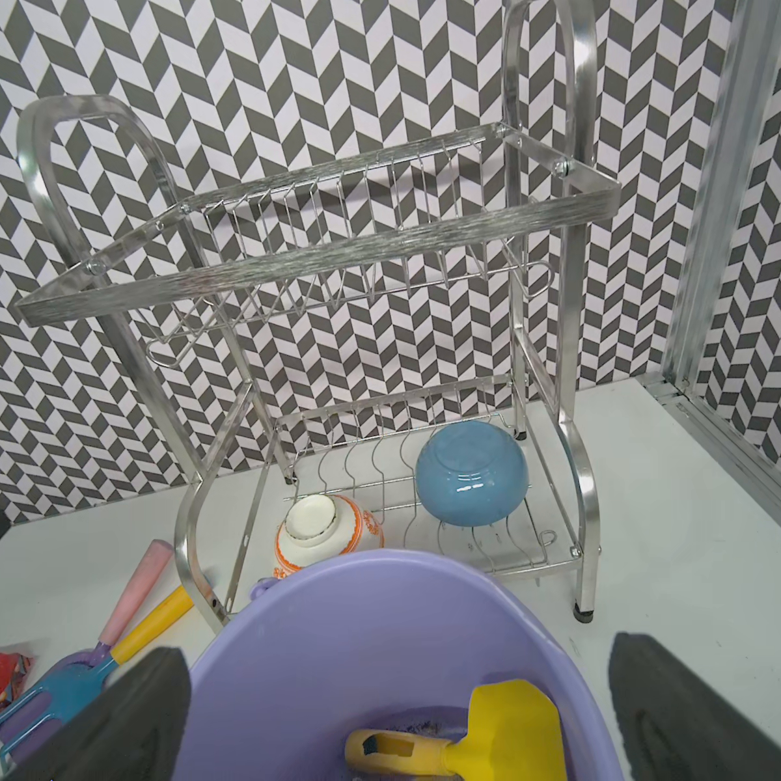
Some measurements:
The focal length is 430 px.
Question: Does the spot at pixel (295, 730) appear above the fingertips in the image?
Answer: No.

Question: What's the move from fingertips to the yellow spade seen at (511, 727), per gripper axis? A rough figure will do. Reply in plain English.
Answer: Should be 7 cm right, 16 cm down and 7 cm forward.

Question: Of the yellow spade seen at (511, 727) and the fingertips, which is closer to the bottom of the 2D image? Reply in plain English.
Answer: The yellow spade seen at (511, 727) is nearer the bottom of the 2D image than the fingertips.

